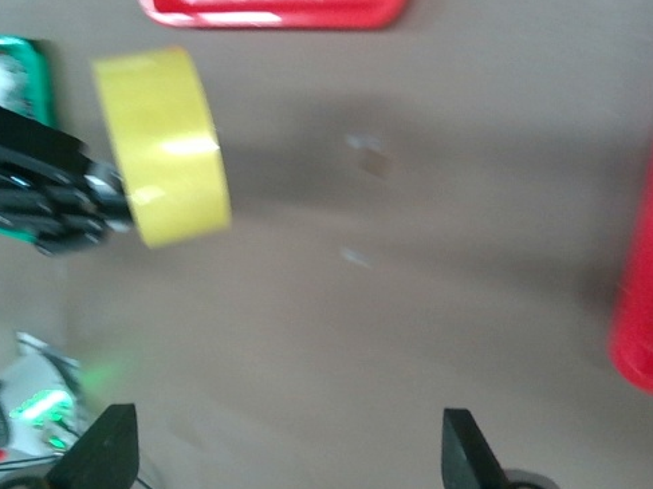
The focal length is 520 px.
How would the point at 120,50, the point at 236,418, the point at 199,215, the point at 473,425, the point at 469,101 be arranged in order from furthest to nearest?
the point at 236,418 > the point at 120,50 > the point at 469,101 > the point at 199,215 > the point at 473,425

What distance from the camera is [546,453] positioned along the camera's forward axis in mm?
541

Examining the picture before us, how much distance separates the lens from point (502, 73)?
452 millimetres

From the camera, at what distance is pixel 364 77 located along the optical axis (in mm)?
519

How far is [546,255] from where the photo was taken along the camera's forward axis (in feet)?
1.579

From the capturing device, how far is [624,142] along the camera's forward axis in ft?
1.379

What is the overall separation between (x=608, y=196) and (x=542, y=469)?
300 millimetres

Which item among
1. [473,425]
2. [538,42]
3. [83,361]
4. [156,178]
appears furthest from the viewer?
[83,361]

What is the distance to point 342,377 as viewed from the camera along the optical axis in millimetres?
654

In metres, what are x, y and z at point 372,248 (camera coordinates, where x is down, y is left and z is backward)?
(0.004, -0.050, -0.576)

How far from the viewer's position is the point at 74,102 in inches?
30.07

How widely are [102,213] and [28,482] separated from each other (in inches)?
10.89

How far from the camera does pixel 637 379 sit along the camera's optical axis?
0.443 meters

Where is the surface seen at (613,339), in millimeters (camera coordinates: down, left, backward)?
(87, -262, -472)

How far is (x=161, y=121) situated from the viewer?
1.019 ft

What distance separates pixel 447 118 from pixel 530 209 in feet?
0.378

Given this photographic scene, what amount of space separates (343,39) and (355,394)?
41.6cm

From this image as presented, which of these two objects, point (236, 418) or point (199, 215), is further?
point (236, 418)

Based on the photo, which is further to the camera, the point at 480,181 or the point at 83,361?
the point at 83,361

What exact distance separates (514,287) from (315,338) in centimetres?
25.9

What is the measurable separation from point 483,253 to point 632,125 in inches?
6.76

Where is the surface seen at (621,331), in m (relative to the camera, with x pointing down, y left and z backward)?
(0.074, -0.251, -0.439)

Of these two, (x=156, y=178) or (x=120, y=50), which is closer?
(x=156, y=178)
